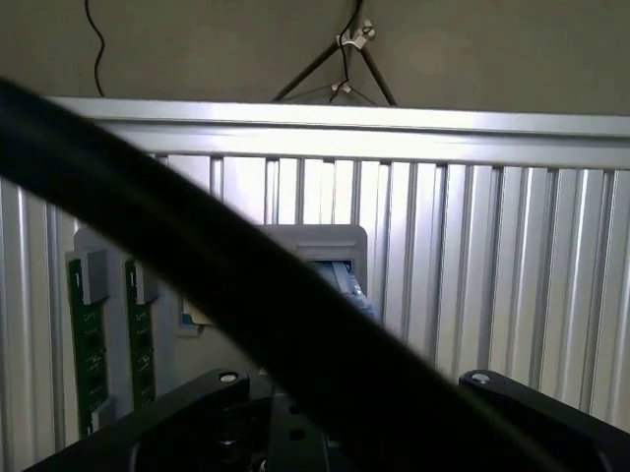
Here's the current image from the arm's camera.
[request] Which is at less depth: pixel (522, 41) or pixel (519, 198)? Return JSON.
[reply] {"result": "pixel (519, 198)"}
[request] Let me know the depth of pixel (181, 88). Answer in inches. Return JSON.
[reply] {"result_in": 43.9}
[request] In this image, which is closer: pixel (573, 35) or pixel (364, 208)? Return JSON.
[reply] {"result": "pixel (364, 208)"}
